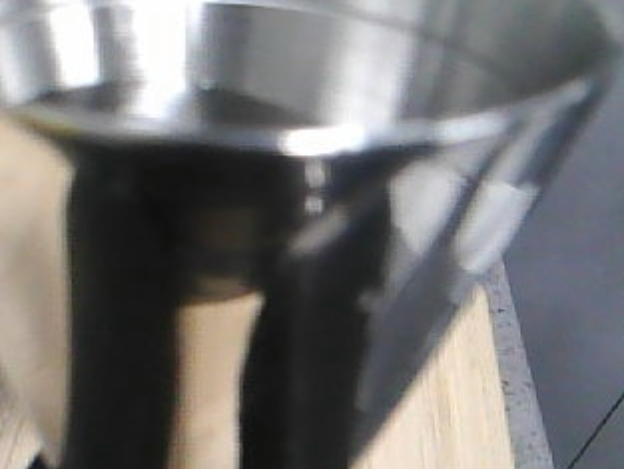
Q: What is the distance between pixel [557, 132] and pixel [32, 322], measured point to point in millimeters? A rough figure will do. Number only.
A: 37
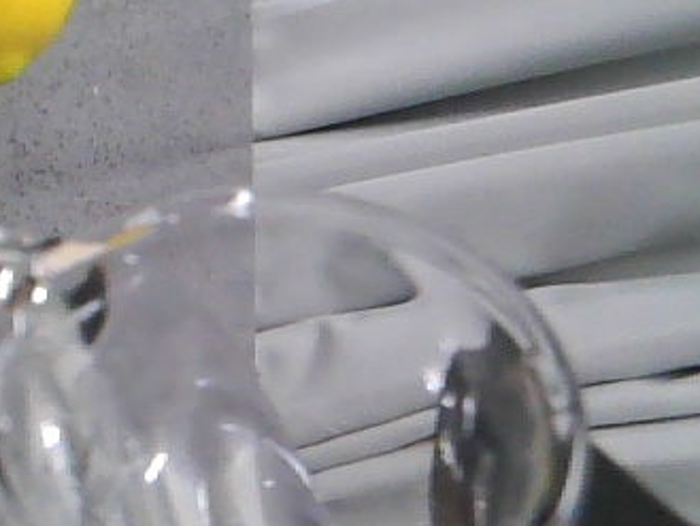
Q: What is the distance between pixel [141, 245] and pixel [660, 401], measured point to point in millimeters? A rough figure will do. Number only.
A: 490
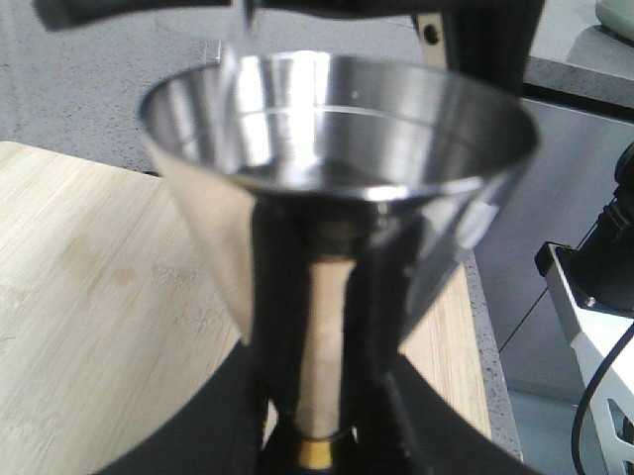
Q: What is the distance between pixel [316, 259] and pixel [335, 34], measured point to point in millimeters? A rough figure will do. Number only.
A: 592
